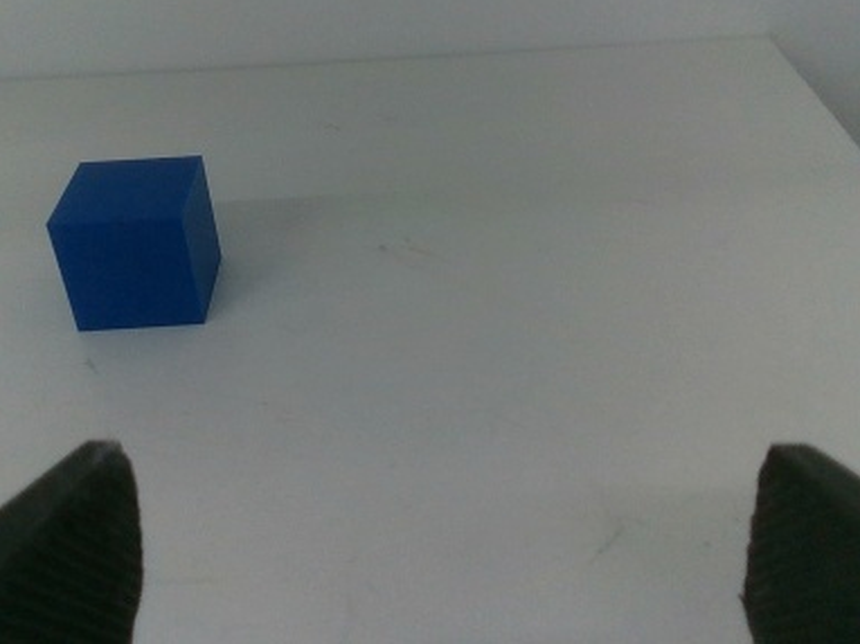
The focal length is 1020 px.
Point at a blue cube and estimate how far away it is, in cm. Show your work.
Location: (136, 239)
Endpoints: (129, 161), (139, 328)
Size in the image = sqrt((139 - 129)**2 + (328 - 161)**2) = 167 px
Physical size ~ 6.7 cm
Distance = focal length * physical size / size in the image = 1020 * 6.7 / 167 = 40.9 cm
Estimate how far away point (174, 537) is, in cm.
31.5
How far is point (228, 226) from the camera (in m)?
0.474
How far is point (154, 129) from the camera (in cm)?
56.9
